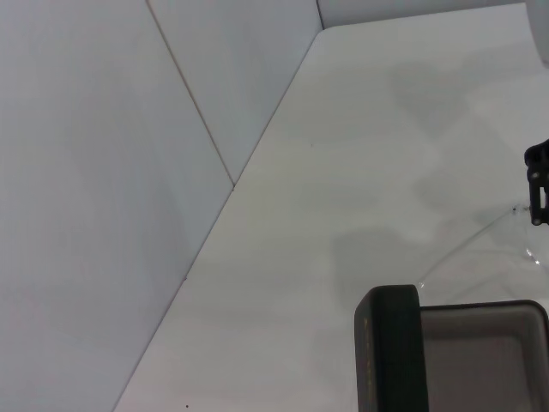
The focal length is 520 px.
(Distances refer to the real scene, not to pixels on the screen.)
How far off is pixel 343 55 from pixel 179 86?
0.358m

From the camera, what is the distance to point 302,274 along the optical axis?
523 mm

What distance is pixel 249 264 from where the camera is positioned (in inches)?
21.82

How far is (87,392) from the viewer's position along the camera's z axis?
17.68 inches

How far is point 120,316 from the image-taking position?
18.95 inches

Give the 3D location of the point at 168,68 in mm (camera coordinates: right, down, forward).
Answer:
(-100, -140, 525)

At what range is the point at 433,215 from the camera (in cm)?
52.5

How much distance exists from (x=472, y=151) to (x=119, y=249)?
15.08 inches

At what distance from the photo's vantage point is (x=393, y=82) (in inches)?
28.22

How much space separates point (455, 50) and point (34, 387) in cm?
64.9

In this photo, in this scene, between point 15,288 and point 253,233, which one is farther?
point 253,233

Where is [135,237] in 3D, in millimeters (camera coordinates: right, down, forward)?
(-125, 27, 494)

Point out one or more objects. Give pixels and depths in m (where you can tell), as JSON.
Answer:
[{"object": "case", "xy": [390, 353]}, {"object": "white wall", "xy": [103, 172], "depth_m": 0.451}]

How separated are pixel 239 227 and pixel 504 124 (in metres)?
0.318

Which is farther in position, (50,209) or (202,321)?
(202,321)

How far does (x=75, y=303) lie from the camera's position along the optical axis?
1.415 feet

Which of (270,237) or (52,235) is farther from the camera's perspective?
(270,237)

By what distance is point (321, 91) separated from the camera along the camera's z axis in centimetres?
75.9
